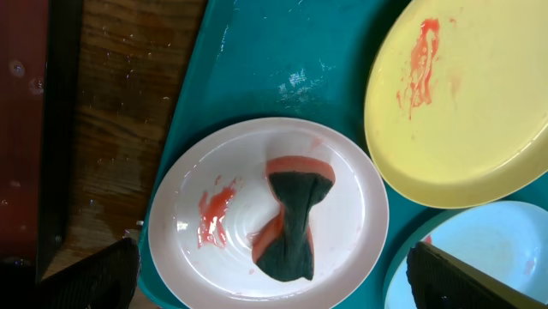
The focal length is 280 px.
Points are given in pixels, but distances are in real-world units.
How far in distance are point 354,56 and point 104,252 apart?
7.57 inches

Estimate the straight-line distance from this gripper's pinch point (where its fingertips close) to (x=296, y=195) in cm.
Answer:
9.9

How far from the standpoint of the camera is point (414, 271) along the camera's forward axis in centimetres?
9.2

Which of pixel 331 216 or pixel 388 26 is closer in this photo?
pixel 388 26

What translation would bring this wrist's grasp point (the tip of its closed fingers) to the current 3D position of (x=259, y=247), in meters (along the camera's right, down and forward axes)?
(-0.011, 0.040, 0.129)

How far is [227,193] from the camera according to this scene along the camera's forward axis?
0.22 metres

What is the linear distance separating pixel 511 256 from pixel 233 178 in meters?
0.30

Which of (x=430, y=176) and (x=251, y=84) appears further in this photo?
(x=430, y=176)

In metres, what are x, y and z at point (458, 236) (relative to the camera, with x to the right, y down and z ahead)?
(0.175, 0.077, 0.263)

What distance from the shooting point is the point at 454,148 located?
23.2cm

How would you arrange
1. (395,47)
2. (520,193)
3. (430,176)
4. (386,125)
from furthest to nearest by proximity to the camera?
(520,193) → (430,176) → (386,125) → (395,47)

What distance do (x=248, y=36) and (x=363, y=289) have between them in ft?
0.82

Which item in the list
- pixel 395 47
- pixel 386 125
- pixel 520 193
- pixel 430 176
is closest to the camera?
pixel 395 47

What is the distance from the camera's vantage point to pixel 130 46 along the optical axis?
0.604 ft

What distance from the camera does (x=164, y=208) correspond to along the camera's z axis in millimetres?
204

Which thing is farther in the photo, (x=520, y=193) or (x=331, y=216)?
(x=520, y=193)

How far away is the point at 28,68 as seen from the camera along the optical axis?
0.579ft

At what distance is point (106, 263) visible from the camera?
7.6cm

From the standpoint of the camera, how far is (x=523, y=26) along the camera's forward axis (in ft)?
0.64

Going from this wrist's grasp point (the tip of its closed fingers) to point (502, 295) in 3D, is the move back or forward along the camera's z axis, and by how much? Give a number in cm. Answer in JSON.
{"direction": "back", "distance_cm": 3.5}

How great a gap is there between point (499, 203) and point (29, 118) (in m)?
0.38

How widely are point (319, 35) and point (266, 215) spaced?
0.14m

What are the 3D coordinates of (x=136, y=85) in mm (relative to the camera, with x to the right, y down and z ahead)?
(-96, -49, 192)

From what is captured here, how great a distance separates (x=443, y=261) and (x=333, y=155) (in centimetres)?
14.2

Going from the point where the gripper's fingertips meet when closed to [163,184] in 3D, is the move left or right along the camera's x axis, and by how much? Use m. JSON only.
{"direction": "left", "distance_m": 0.077}

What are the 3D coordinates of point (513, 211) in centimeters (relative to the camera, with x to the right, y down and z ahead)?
(22.4, 5.3, 25.9)

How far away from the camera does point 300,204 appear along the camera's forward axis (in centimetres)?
19.4
